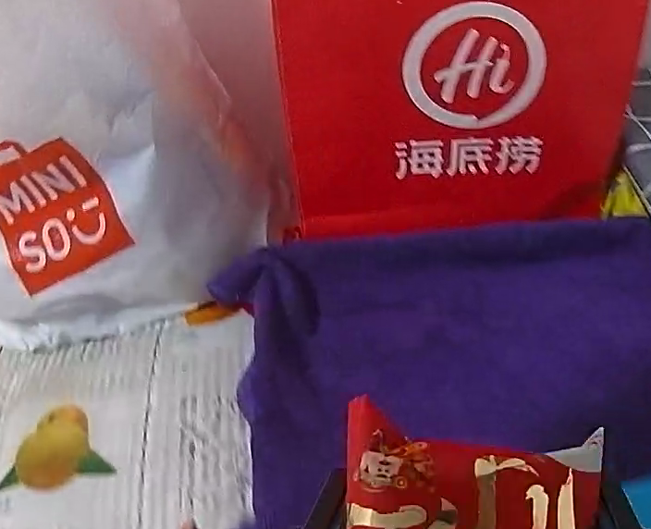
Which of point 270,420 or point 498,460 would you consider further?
point 270,420

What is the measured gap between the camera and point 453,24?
0.976 ft

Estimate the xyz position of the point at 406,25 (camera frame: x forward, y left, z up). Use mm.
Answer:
(298, -39, 135)

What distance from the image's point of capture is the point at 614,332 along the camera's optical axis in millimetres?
335

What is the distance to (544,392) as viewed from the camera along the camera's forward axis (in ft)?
1.015

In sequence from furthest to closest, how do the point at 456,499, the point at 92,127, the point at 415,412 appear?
the point at 415,412, the point at 92,127, the point at 456,499

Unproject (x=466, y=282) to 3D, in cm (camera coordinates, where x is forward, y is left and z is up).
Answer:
(38.6, -9.7, -1.2)

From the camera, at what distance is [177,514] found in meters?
0.284

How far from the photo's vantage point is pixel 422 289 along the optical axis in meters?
0.385

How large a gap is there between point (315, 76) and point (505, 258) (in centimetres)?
18.3

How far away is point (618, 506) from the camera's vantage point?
3.17 inches

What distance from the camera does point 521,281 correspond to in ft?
1.255

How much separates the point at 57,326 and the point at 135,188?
140 mm

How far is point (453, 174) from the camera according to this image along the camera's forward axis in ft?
1.209

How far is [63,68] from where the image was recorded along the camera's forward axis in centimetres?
25.9

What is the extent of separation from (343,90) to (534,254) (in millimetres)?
178

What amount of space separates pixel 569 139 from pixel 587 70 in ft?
0.170

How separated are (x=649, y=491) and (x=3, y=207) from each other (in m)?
0.391

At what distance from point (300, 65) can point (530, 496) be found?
11.02 inches

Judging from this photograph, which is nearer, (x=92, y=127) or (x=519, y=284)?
(x=92, y=127)

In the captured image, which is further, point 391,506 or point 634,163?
point 634,163

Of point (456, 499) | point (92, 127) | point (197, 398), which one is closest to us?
point (456, 499)

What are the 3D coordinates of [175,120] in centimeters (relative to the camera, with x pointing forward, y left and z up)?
(31.3, 8.9, 8.2)
